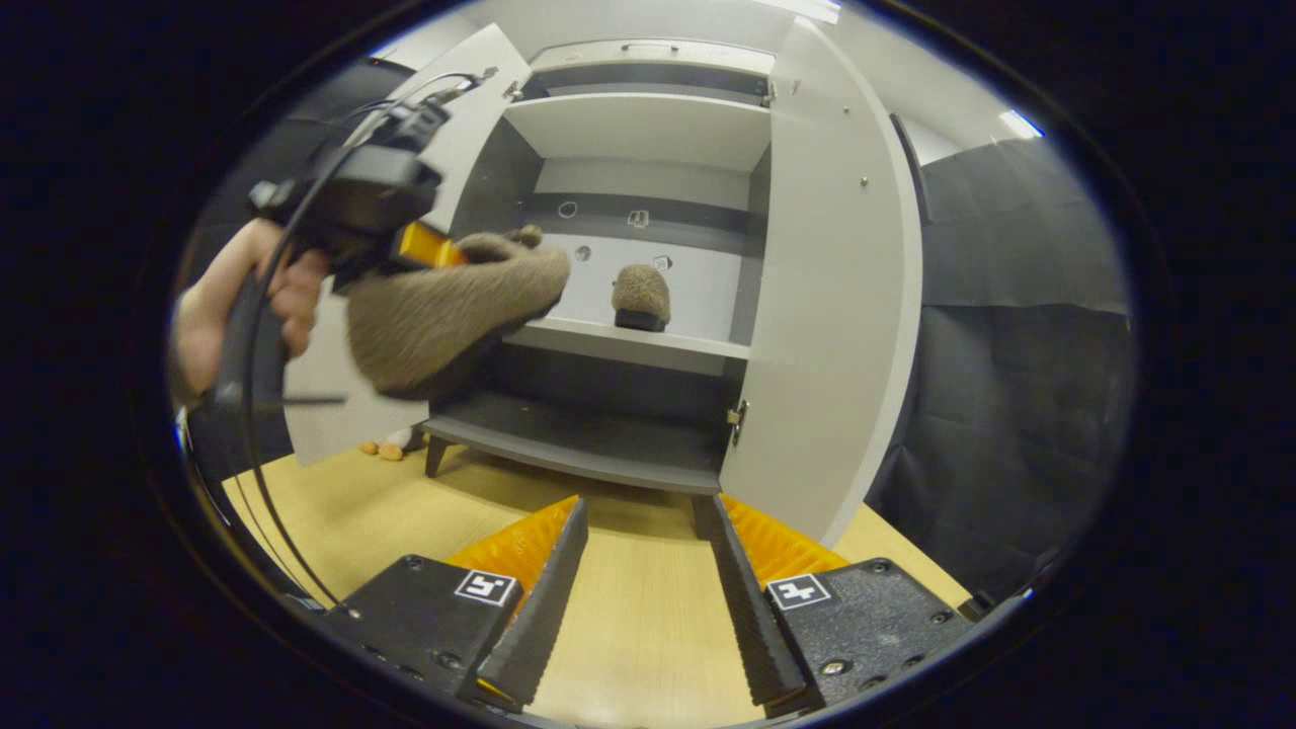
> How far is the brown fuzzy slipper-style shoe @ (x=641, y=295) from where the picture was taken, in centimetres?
approximately 36.0 centimetres
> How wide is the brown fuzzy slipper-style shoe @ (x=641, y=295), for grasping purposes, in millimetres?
approximately 67 millimetres
